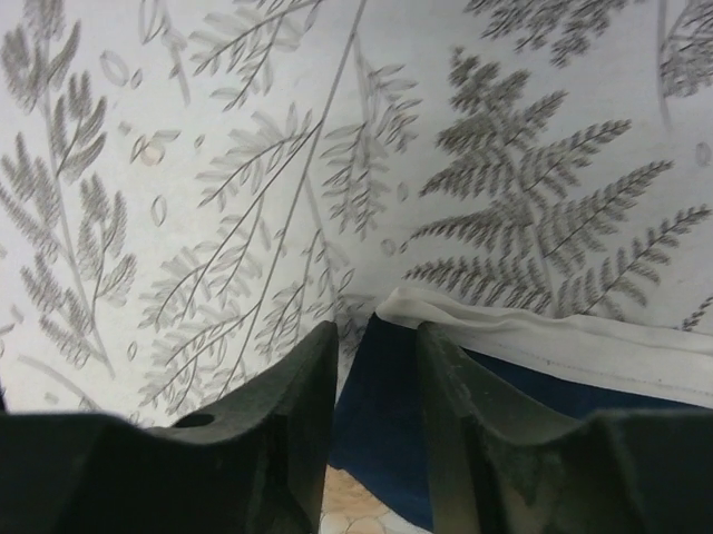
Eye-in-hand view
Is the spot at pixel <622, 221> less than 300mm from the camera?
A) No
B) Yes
B
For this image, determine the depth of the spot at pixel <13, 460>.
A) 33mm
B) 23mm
A
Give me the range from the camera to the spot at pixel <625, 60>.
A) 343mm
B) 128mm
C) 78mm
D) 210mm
B
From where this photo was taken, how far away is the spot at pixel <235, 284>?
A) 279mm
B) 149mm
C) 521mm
B
